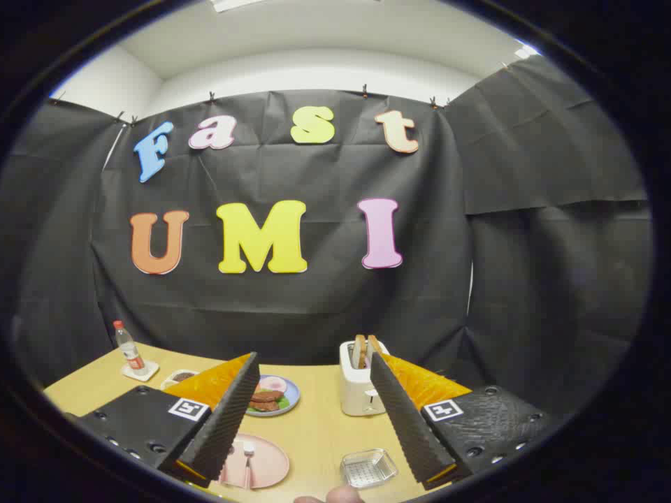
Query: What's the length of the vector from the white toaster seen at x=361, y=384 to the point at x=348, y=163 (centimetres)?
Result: ~87.5 centimetres.
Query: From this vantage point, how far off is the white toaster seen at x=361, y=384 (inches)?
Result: ~14.6 inches.
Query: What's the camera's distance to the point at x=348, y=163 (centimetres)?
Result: ~86.5 centimetres.
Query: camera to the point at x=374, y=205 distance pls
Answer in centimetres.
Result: ~84.8 centimetres.
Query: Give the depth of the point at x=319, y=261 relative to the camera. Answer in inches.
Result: ~31.7 inches.
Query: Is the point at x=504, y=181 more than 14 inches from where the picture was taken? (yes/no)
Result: Yes.
